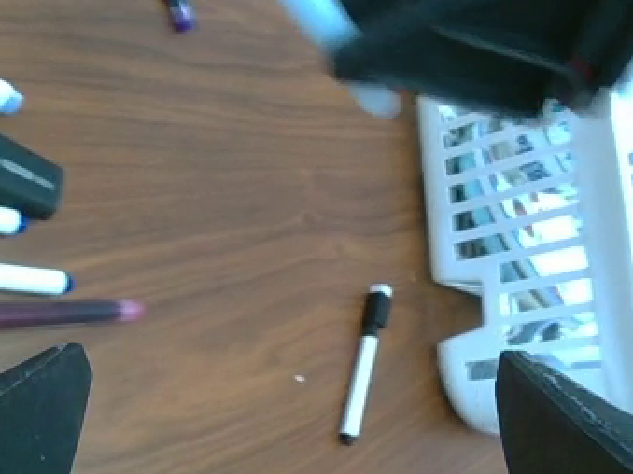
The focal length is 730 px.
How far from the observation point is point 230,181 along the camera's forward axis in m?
0.397

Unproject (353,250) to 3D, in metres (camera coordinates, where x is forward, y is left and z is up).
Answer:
(0.486, -0.025, -0.009)

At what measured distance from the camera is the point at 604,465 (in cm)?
9.2

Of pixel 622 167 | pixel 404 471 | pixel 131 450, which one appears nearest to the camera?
pixel 131 450

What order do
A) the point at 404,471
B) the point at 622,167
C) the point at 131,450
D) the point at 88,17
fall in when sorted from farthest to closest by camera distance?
the point at 404,471 > the point at 622,167 > the point at 88,17 > the point at 131,450

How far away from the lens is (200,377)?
351 millimetres

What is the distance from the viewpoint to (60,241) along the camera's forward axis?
301mm

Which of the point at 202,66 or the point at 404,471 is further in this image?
the point at 404,471

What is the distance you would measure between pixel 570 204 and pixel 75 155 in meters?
0.321

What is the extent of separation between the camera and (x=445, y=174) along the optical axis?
0.558m

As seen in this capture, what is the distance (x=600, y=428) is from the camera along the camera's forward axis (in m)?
0.100

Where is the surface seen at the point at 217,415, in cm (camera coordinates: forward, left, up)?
(35.6, 4.8, -8.7)

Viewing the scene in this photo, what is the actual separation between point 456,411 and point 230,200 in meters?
0.266

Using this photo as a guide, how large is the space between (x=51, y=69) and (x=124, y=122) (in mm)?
41

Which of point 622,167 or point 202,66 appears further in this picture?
point 622,167

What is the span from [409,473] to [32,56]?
0.351 metres

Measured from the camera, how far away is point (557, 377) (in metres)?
0.123

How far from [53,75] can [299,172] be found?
0.570 feet

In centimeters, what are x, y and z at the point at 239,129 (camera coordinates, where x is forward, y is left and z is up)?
(41.1, 4.3, 6.0)

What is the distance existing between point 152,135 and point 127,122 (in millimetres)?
15

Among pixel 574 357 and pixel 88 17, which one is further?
pixel 574 357

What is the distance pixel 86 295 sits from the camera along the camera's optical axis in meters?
0.307

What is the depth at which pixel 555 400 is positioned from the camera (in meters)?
0.113
